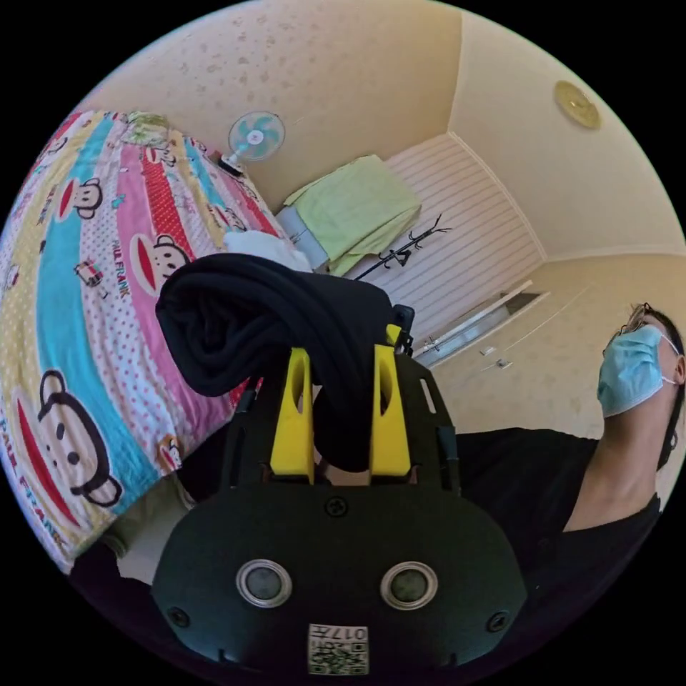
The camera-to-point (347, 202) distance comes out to 1.5 m.
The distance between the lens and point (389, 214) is 1.5 m.
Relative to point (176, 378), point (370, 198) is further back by 1.2 m.
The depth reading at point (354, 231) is 1.6 m.
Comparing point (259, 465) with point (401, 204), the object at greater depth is point (401, 204).
